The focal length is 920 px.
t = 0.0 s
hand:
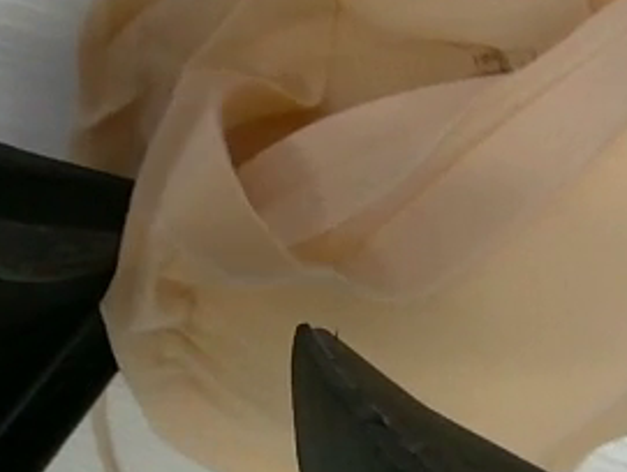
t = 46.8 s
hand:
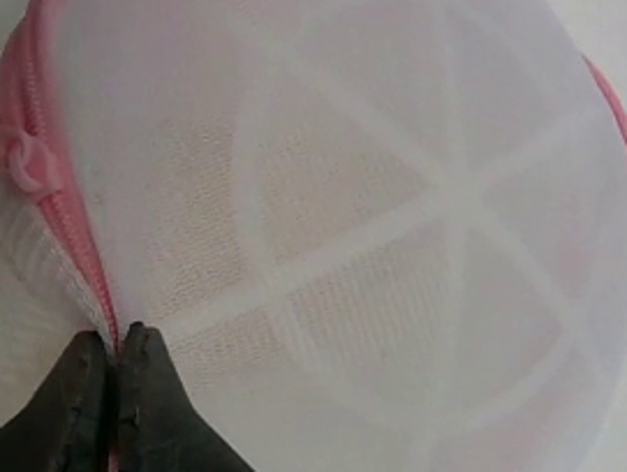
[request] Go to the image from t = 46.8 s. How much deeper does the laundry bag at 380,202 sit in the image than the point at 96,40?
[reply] 2.3 centimeters.
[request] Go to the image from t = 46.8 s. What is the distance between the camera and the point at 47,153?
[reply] 13.8 centimeters.
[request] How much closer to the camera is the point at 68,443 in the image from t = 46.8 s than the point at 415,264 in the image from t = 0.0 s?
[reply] 8.4 centimeters.
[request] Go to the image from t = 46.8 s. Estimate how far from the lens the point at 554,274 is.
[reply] 19.1 centimeters.
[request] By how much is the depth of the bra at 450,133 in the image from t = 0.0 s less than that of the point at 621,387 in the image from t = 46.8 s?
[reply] 17.9 centimeters.
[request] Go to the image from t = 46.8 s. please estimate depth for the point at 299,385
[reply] 16.2 centimeters.
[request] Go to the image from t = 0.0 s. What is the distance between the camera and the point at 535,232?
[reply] 18.0 centimeters.
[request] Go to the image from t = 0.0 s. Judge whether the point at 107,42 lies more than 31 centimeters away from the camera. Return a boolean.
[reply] False
